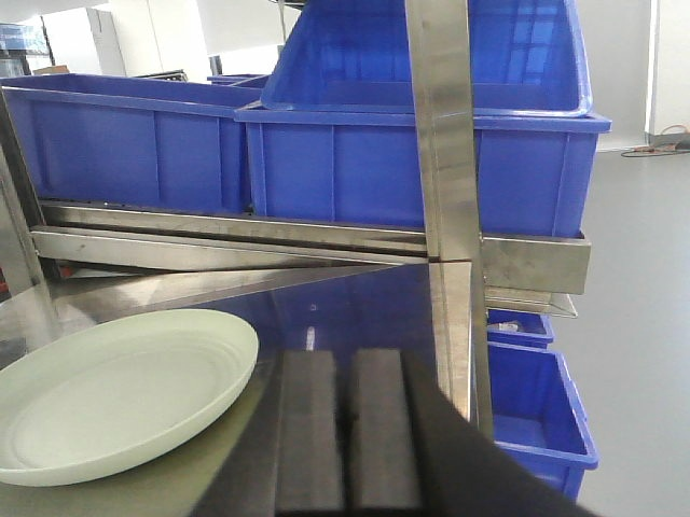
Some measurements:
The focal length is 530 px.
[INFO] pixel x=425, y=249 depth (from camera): 70 centimetres
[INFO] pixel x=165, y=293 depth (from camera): 66 centimetres
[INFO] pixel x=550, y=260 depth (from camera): 66 centimetres
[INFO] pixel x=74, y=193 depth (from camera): 88 centimetres
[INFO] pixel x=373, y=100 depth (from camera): 102 centimetres
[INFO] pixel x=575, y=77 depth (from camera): 71 centimetres
